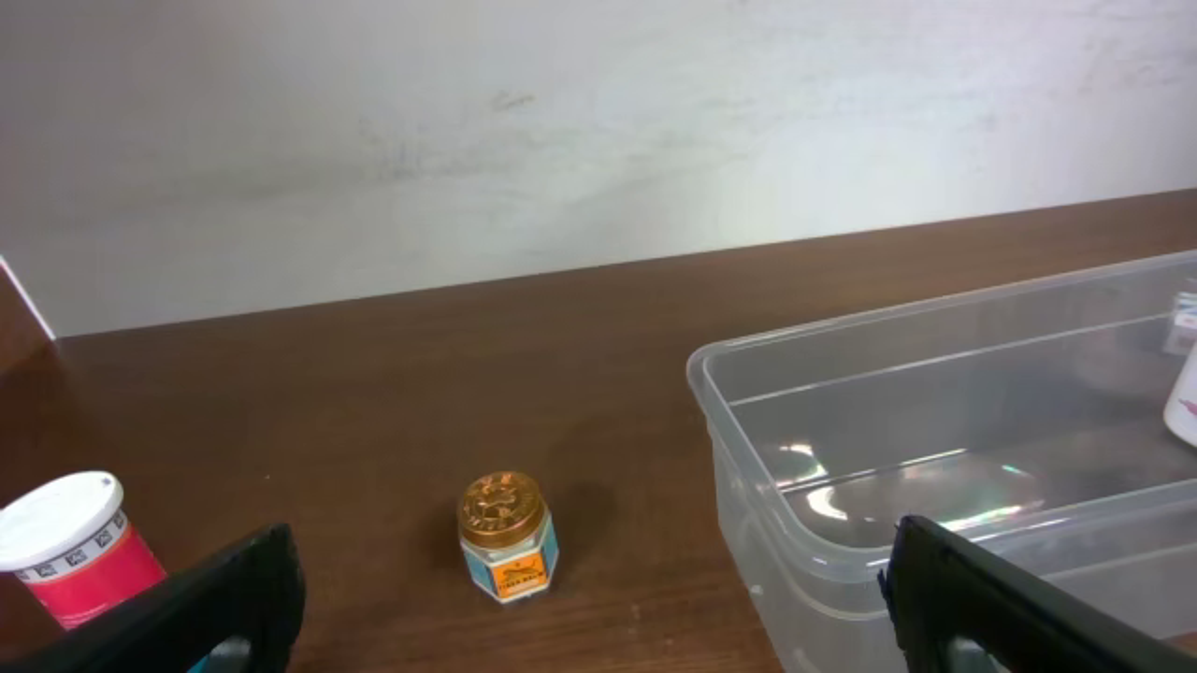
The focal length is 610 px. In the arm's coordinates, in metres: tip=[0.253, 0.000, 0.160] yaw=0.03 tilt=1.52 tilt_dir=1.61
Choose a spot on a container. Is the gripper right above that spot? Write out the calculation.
Container: pixel (962, 410)
Spot straight below the gripper: below the picture
Gap right in the picture ~ 0.181 m
Gap up in the picture ~ 0.198 m
Picture right, in the arm's axes = (cos(yaw), sin(yaw)) = (cos(0.03), sin(0.03)) = (1.000, 0.030)
Picture up, in the arm's axes = (-sin(yaw), cos(yaw)) = (-0.030, 1.000)
Move = gap right * picture right + gap up * picture up = 0.181 * (1.000, 0.030) + 0.198 * (-0.030, 1.000) = (0.175, 0.203) m
New position = tip + move = (0.253, 0.000) + (0.175, 0.203) = (0.428, 0.203) m
Length of the move = sqrt(0.175**2 + 0.203**2) = 0.268 m
Lined up (within 0.02 m)? 0.268 >= 0.02, so no
